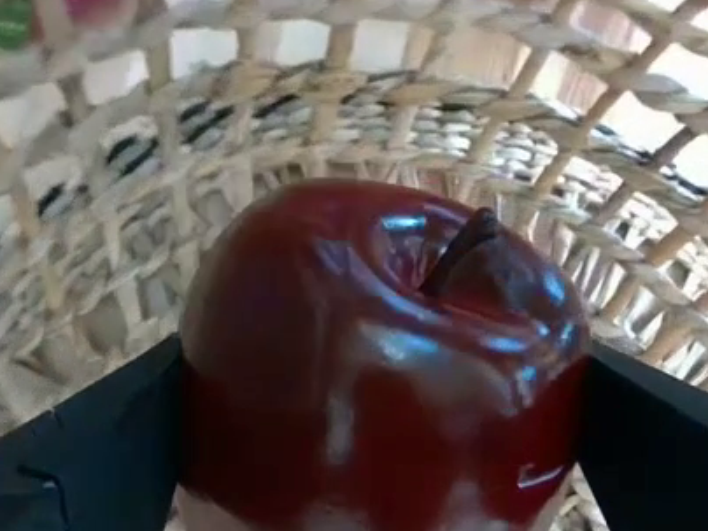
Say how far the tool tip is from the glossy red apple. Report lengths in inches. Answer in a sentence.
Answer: The glossy red apple is located 1.3 inches from the end effector's fingertips.
